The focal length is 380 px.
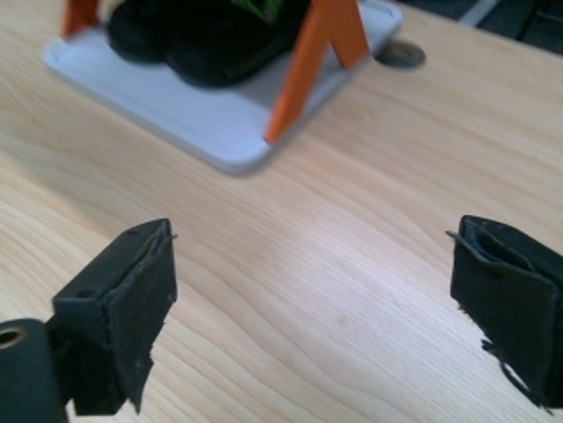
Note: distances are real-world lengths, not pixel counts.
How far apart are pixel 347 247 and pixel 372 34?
0.23m

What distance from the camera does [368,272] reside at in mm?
226

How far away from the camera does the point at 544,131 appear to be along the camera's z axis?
0.29 meters

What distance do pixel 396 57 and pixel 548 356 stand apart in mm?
334

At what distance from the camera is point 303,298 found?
217 millimetres

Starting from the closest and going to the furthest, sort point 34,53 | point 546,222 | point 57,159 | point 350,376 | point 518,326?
1. point 518,326
2. point 350,376
3. point 546,222
4. point 57,159
5. point 34,53

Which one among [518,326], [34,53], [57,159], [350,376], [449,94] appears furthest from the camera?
[34,53]

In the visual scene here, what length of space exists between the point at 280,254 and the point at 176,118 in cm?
13.5

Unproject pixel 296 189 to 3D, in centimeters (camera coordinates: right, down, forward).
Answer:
(1.0, -1.5, 26.2)

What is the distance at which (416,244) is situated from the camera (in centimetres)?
23.7

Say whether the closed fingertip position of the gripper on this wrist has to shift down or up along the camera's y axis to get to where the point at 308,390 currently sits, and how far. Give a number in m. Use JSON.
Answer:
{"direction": "down", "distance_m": 0.082}

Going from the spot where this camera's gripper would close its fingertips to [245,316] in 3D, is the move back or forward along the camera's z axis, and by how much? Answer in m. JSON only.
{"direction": "forward", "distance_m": 0.099}

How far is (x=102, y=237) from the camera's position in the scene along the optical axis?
0.792 ft

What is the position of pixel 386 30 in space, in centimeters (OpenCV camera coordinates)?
(9.8, -16.9, 35.7)

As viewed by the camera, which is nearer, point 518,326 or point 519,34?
point 518,326

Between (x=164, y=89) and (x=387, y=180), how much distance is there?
191mm

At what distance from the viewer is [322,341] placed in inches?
8.02

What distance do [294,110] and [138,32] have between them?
15.6 centimetres

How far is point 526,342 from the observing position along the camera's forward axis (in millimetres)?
72

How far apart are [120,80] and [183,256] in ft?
0.58

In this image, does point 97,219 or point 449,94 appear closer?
point 97,219

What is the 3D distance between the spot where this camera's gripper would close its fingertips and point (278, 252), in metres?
0.12

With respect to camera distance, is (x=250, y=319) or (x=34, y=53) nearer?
(x=250, y=319)

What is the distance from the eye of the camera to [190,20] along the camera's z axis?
32.2cm

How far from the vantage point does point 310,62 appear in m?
0.25

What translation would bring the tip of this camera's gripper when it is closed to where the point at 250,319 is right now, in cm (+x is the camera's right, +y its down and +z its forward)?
(-2.6, 5.3, 9.8)

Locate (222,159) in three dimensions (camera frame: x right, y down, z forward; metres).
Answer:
(-0.040, -0.036, 0.262)
